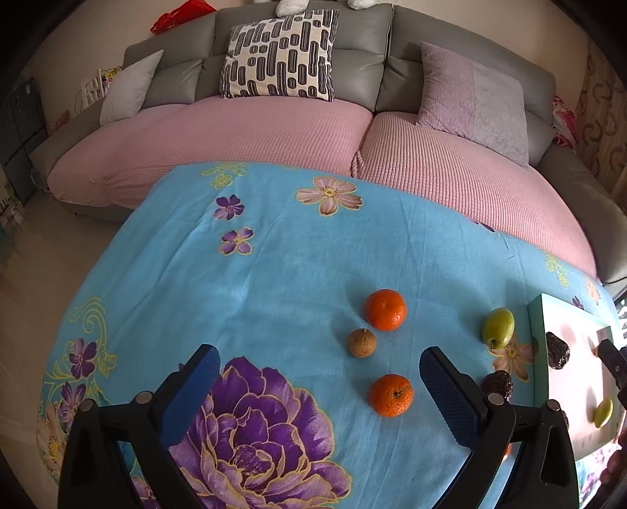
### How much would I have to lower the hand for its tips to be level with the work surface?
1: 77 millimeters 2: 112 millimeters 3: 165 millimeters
1: 77 millimeters

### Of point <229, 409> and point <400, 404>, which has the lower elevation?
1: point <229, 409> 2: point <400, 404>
1: point <229, 409>

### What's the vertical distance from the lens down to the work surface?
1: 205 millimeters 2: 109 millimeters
1: 205 millimeters

